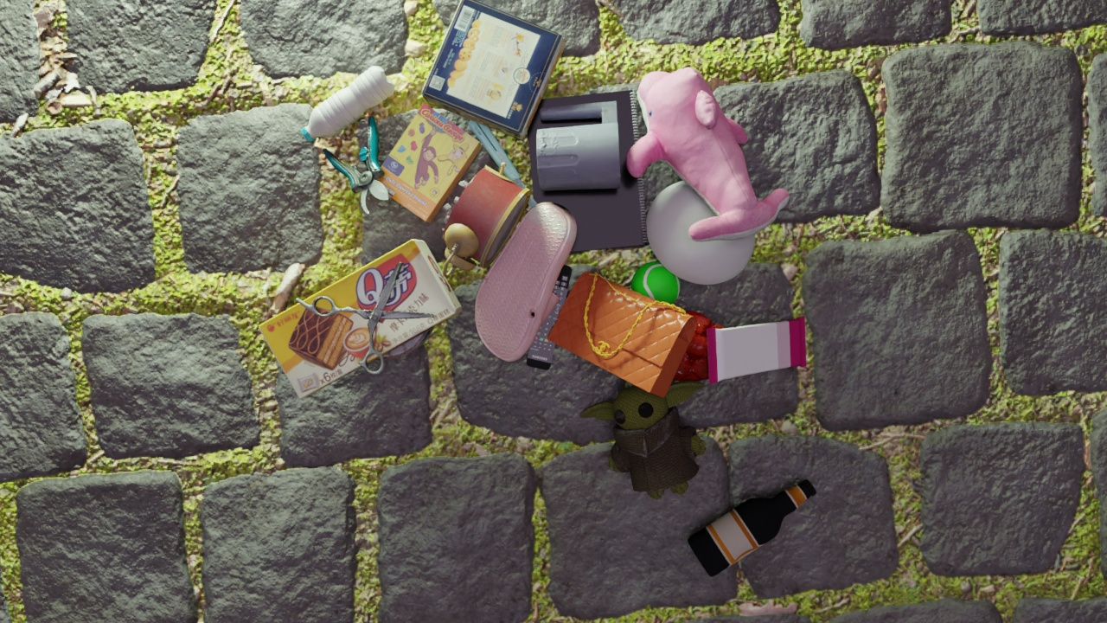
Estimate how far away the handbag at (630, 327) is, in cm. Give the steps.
Endpoints: (564, 303), (682, 360)
Physical size ≈ 16.8 cm
Size in pixels = sqrt((682 - 564)^2 + (360 - 303)^2) = 131 px
Focal length ≈ 790 px
Depth = focal length * physical size / size in pixels = 790 * 16.8 / 131 = 101.3 cm
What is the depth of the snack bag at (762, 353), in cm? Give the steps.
Endpoints: (707, 355), (805, 345)
Physical size ≈ 12.7 cm
Size in pixels = sqrt((805 - 707)^2 + (355 - 345)^2) = 99 px
Depth = focal length * physical size / size in pixels = 790 * 12.7 / 99 = 101.3 cm
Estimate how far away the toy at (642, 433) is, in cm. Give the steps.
Endpoints: (582, 413), (696, 474)
Physical size ≈ 17.1 cm
Size in pixels = sqrt((696 - 582)^2 + (474 - 413)^2) = 129 px
Depth = focal length * physical size / size in pixels = 790 * 17.1 / 129 = 104.7 cm
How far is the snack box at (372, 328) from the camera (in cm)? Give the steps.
Endpoints: (280, 366), (446, 279)
Physical size ≈ 24.0 cm
Size in pixels = sqrt((446 - 280)^2 + (366 - 279)^2) = 187 px
Depth = focal length * physical size / size in pixels = 790 * 24.0 / 187 = 101.4 cm
